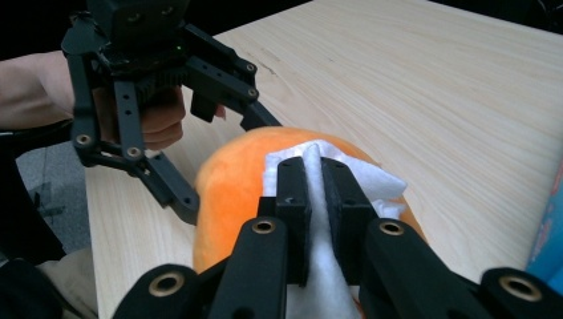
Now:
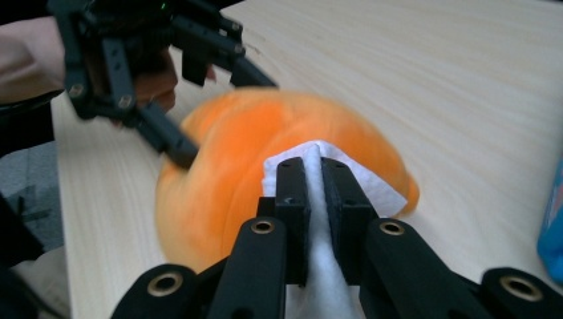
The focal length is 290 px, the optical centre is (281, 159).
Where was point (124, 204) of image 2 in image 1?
[145, 215]
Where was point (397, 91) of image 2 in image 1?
[402, 118]
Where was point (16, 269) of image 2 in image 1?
[41, 267]
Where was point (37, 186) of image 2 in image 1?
[53, 183]
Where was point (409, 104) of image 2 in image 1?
[413, 132]
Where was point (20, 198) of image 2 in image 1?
[36, 194]
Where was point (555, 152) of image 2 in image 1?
[548, 187]
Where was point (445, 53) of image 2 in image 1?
[450, 83]
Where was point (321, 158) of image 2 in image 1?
moved
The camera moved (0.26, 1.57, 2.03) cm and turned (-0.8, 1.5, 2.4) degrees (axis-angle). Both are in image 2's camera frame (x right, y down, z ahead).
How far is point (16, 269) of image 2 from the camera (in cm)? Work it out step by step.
Same point in image 1: (41, 267)
Lens distortion: small
Corrected for the turn = (41, 267) rotated by (0.8, -1.5, -2.4) degrees = (34, 275)
Disparity in x = 34 - 16 = 18 px
Pixels from centre = 34 - 281 = -247 px
Depth = (focal length · move right - pixels from centre · move ahead) / disparity = (290 · 0.26 - (-247) · 2.03) / 18 = (75.4 - (-501.41)) / 18 = 576.81 / 18 = 32.0 cm
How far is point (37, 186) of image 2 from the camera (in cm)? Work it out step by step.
Same point in image 1: (53, 183)
Lens distortion: small
Corrected for the turn = (53, 183) rotated by (0.8, -1.5, -2.4) degrees = (42, 189)
Disparity in x = 42 - 37 = 5 px, too small to triangulate
Depth by eye ≈ 124.9 cm
